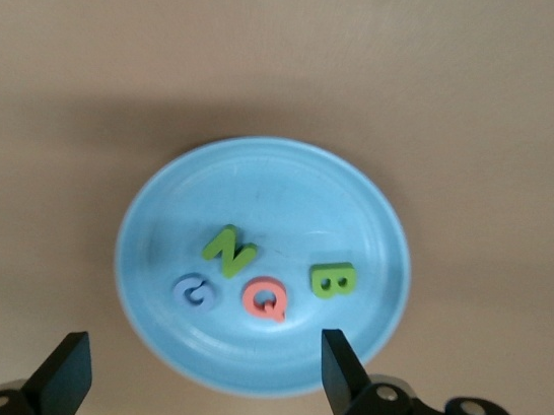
the blue plate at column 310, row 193 range from camera (centimetres): 26.4
the blue plate lateral offset relative to the gripper (centimetres): 6.5 right
vertical aim offset for the blue plate, gripper frame (centimetres): 4.9 up
